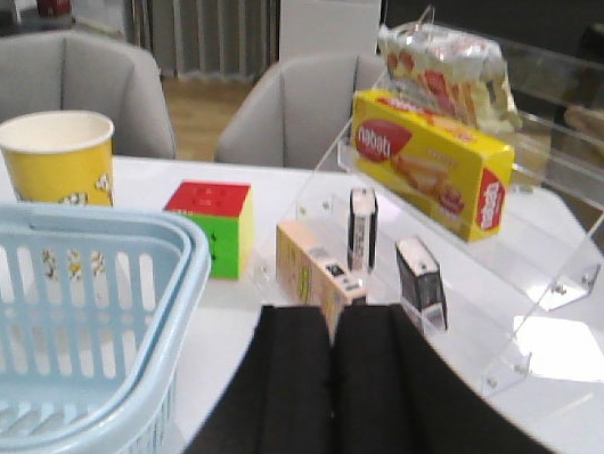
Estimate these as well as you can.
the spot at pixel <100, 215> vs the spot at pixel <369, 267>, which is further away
The spot at pixel <369, 267>
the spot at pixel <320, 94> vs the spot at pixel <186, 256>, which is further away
The spot at pixel <320, 94>
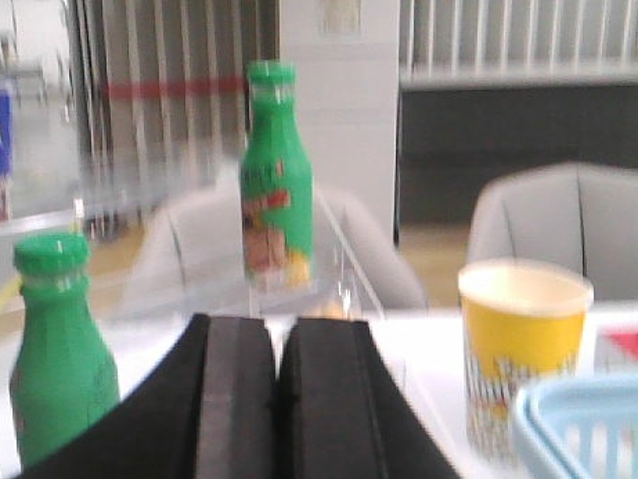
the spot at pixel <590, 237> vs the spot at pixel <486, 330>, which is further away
The spot at pixel <590, 237>
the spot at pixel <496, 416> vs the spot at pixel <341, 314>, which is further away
The spot at pixel <496, 416>
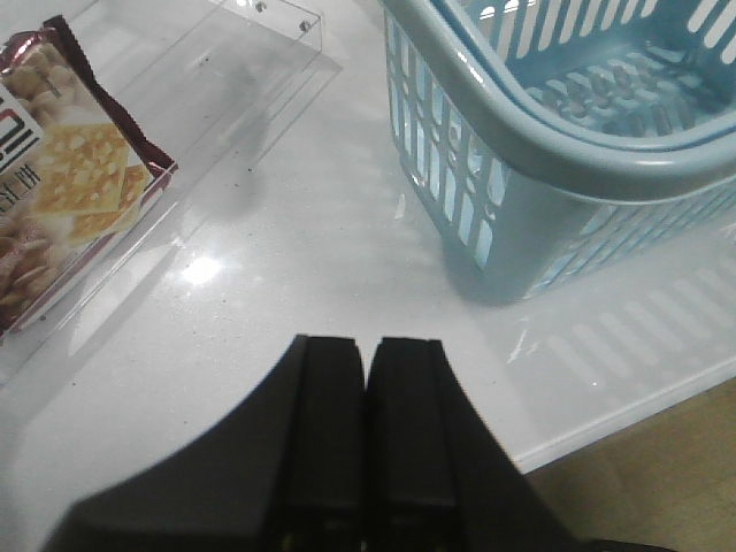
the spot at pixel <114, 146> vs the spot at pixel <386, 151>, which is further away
The spot at pixel <386, 151>
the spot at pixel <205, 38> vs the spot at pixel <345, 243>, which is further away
The spot at pixel <205, 38>
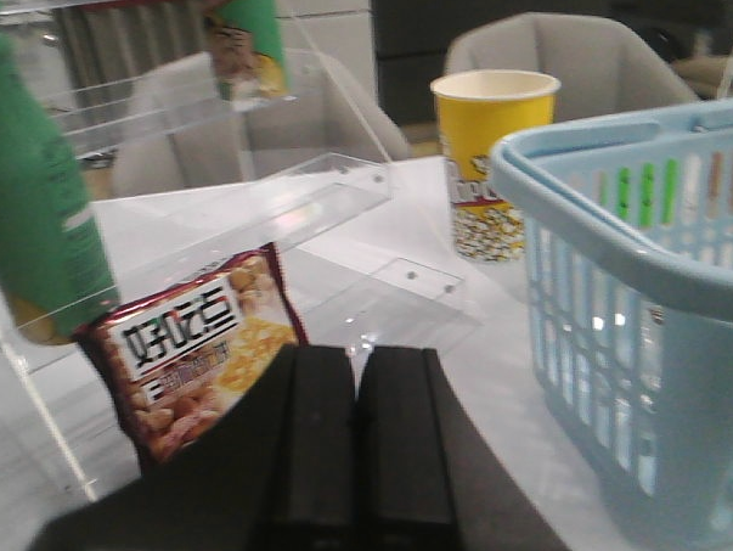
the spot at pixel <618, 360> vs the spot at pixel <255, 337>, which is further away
The spot at pixel <255, 337>
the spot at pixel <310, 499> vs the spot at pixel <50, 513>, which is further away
The spot at pixel <50, 513>
